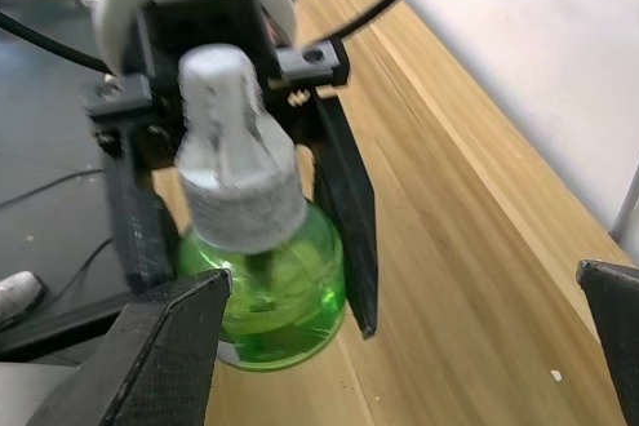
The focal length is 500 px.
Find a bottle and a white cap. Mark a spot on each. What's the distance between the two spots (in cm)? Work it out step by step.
Bottle: pixel (256, 229), depth ≈ 11.6 cm
White cap: pixel (236, 164), depth ≈ 10.4 cm
Gap in the image plane ≈ 1.3 cm
Depth gap = 11.6 - 10.4 = 1.2 cm
Total distance = √(gap in the image plane² + depth gap²) = √(1.3² + 1.2²) = 1.8 cm
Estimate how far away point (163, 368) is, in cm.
7.0
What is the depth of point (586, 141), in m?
0.356
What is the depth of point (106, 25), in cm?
14.5
